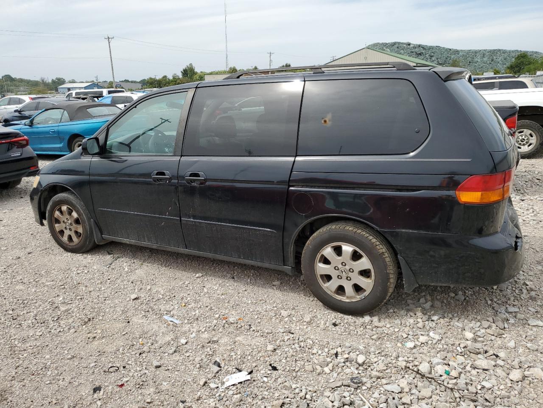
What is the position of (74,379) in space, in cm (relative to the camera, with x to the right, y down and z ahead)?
(-132, 117, 272)

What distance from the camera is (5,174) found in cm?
729

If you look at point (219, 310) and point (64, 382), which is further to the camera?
point (219, 310)

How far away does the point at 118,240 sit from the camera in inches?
173

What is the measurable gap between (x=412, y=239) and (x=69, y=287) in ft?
10.5

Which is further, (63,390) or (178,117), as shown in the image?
(178,117)

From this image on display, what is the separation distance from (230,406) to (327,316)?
115cm

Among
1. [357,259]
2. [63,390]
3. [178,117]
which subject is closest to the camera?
[63,390]

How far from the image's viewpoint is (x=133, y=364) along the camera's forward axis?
112 inches

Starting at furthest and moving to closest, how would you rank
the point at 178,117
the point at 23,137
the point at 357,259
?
the point at 23,137 → the point at 178,117 → the point at 357,259

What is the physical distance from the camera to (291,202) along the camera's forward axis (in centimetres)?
325

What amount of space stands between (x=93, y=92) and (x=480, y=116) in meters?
27.3

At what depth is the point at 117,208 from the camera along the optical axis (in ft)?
13.8

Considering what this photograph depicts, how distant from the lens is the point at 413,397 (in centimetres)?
246

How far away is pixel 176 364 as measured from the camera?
9.32 ft

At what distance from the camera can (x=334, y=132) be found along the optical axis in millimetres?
3129

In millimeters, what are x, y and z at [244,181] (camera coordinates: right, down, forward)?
(-229, -187, 3412)

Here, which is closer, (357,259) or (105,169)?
(357,259)

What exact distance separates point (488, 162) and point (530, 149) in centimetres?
770

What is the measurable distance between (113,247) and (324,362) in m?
3.14

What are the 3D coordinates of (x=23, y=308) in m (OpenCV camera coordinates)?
(-2.21, 0.93, 3.62)

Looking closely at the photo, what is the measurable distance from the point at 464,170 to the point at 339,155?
2.85 ft

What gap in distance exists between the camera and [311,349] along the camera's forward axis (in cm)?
294
